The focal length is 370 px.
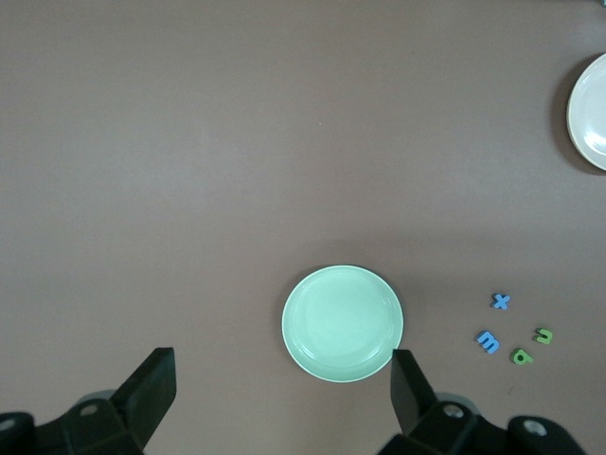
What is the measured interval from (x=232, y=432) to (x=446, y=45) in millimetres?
754

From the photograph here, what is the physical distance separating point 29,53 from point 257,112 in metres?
0.376

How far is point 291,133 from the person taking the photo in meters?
0.602

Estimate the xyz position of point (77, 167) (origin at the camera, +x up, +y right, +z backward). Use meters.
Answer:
(0.107, -0.380, -0.604)

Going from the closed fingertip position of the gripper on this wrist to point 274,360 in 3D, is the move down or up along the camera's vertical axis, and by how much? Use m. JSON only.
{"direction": "down", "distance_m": 0.162}

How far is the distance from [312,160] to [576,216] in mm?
457

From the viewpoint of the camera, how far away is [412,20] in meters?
0.588

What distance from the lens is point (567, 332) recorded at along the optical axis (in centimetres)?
63.5

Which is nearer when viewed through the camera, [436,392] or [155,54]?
[155,54]

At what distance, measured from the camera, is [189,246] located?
2.027 feet

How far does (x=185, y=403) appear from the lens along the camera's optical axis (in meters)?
0.644

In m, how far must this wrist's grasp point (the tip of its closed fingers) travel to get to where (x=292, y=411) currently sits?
0.545

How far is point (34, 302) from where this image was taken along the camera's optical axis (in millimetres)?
624

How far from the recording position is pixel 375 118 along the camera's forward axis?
23.66 inches

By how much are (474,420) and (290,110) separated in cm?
56.1

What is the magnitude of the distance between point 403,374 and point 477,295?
1.858ft

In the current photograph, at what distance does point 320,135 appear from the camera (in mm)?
603

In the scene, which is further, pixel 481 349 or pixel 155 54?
pixel 481 349

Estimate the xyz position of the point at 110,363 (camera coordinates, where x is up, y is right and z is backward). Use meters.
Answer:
(-0.230, -0.342, -0.636)

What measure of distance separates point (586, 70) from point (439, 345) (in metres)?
0.503

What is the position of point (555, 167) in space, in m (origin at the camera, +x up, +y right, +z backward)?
(0.108, 0.418, -0.610)

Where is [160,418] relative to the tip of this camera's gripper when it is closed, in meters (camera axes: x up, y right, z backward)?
(-0.007, -0.044, 0.029)

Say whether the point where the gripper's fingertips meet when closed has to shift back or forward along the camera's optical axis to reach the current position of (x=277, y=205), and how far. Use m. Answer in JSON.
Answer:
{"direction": "forward", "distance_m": 0.449}

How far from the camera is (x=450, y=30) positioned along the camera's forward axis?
0.590 m
